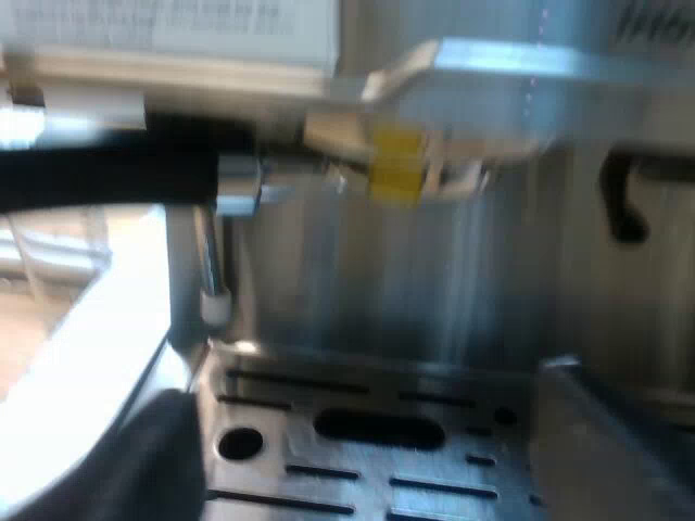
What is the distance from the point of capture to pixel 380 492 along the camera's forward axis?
0.257m

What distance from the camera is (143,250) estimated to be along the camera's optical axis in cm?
39.0

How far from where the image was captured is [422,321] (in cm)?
30.2

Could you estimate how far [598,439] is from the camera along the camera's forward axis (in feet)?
0.299

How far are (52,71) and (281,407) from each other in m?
0.187

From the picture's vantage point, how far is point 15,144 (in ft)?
0.543

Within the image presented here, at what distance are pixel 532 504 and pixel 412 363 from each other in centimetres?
8.6

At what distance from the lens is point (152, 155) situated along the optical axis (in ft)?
0.611

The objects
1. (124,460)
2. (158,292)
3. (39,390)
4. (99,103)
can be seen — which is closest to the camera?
(124,460)

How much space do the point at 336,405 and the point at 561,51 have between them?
202mm

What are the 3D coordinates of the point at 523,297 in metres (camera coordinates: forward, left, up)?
(0.288, -0.072, -0.011)

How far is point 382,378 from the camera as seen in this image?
0.308 metres

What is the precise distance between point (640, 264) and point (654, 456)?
21.0 centimetres

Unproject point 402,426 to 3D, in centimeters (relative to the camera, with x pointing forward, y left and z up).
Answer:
(28.6, -1.9, -6.6)

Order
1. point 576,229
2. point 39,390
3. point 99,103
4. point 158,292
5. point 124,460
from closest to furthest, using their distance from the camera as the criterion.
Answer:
point 124,460 → point 99,103 → point 576,229 → point 39,390 → point 158,292

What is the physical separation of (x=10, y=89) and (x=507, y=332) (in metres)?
0.222

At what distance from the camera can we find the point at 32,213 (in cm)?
17.5

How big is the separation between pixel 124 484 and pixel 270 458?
0.641ft

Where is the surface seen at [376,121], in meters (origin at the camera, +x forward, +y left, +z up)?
(0.135, -0.004, 0.031)

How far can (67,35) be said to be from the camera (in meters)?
0.130

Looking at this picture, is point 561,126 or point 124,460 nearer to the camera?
point 124,460

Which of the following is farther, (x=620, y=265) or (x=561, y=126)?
(x=620, y=265)
